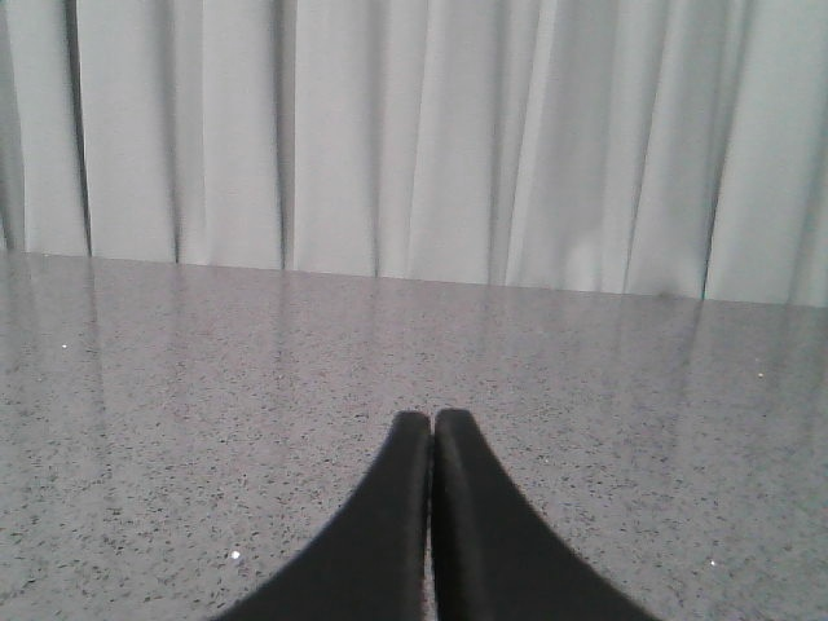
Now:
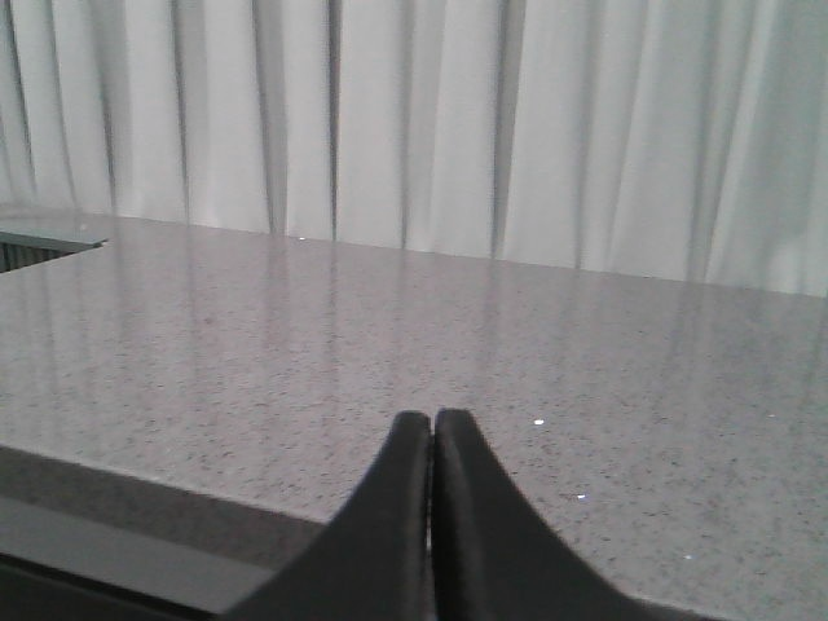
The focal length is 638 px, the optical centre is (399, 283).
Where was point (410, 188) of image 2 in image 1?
[179, 188]
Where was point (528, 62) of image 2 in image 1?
[301, 40]
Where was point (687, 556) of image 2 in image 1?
out of view
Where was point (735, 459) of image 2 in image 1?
hidden
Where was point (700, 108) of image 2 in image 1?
[489, 96]
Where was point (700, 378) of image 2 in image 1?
[478, 412]
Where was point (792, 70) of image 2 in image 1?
[577, 55]
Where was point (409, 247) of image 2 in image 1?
[182, 259]
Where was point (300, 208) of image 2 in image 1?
[40, 217]
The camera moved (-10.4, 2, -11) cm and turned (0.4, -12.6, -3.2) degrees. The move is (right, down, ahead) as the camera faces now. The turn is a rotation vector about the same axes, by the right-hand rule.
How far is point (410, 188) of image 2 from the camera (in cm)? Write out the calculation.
Match in image 1: (179, 188)
Lens distortion: small
Corrected for the turn = (179, 188) rotated by (-0.4, 12.6, 3.2) degrees = (332, 189)
Disparity in x = 332 - 410 = -78 px
Pixels from centre = 332 - 399 = -67 px
Depth = (focal length * move right - pixels from centre * move ahead) / disparity = (638 * (-10.4) - (-67) * (-11)) / (-78) = (-6635.2 - 737) / (-78) = -7372.2 / (-78) = 94.5 cm
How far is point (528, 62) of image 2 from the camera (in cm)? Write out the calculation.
Match in image 1: (301, 40)
Lens distortion: small
Corrected for the turn = (301, 40) rotated by (-0.4, 12.6, 3.2) degrees = (456, 46)
Disparity in x = 456 - 528 = -72 px
Pixels from centre = 456 - 399 = 57 px
Depth = (focal length * move right - pixels from centre * move ahead) / disparity = (638 * (-10.4) - 57 * (-11)) / (-72) = (-6635.2 - (-627)) / (-72) = -6008.2 / (-72) = 83.4 cm
